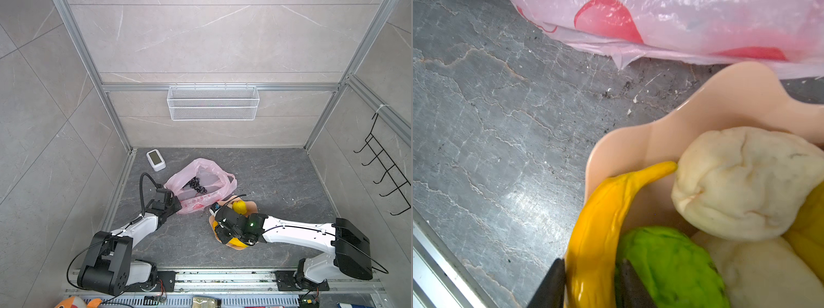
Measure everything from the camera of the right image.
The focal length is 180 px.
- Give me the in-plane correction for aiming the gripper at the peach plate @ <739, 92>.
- Move 0.096 m to the right and 0.072 m up.
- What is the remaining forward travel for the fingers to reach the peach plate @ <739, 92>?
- Roughly 0.061 m.
